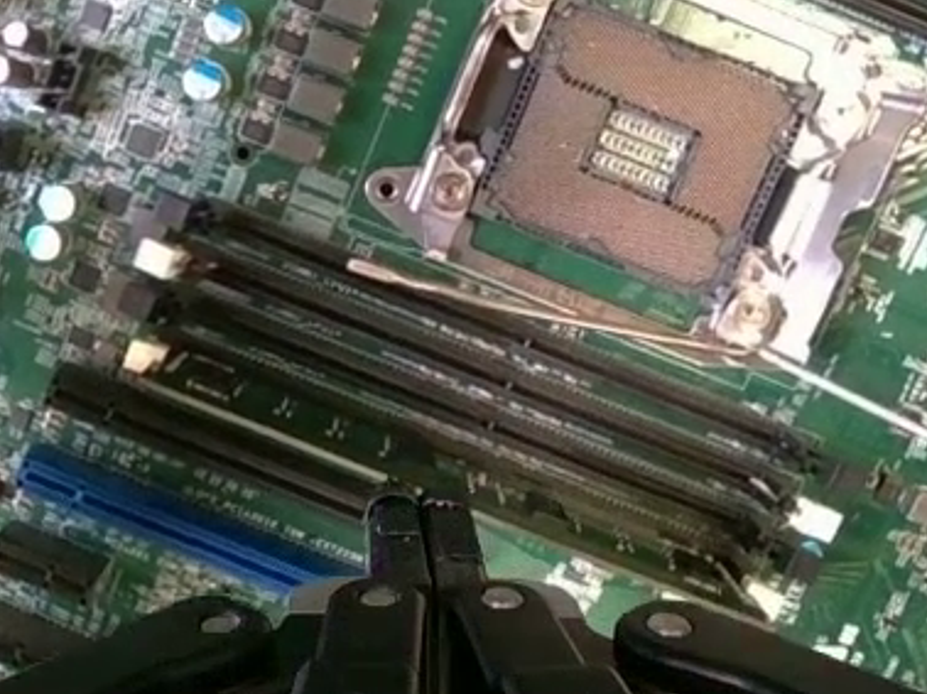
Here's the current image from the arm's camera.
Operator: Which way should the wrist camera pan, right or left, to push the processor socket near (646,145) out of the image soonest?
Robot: left
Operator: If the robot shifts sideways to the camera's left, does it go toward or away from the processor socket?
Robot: away from
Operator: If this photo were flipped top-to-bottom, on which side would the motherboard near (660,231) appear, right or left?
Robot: right
